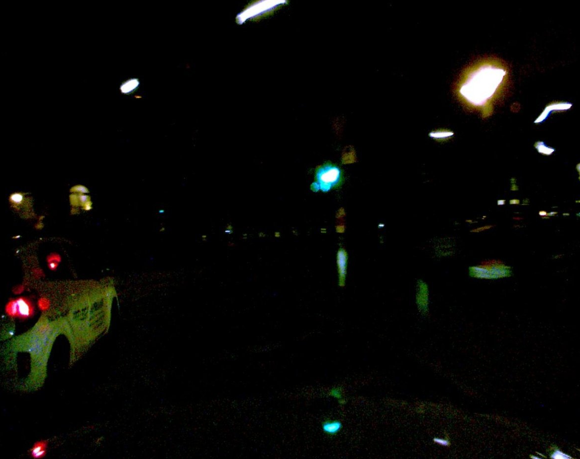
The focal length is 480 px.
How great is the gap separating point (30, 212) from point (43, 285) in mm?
33156

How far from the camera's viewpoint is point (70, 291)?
14.8 ft

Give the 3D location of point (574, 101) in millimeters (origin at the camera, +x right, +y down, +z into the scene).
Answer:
(5458, -2423, 9168)

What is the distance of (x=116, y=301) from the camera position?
20.6 feet

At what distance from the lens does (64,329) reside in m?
4.19

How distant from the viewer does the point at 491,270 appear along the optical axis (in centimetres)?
759

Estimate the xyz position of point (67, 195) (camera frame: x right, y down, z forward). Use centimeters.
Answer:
(-1532, -230, 3286)

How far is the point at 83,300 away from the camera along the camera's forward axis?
190 inches

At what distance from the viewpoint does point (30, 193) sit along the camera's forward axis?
3276 cm

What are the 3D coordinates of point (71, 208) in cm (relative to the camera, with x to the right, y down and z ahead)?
(-1499, -143, 3273)

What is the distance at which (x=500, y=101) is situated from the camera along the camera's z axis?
7.40 metres

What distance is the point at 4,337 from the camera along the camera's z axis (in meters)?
3.44

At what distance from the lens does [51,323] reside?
3836 millimetres
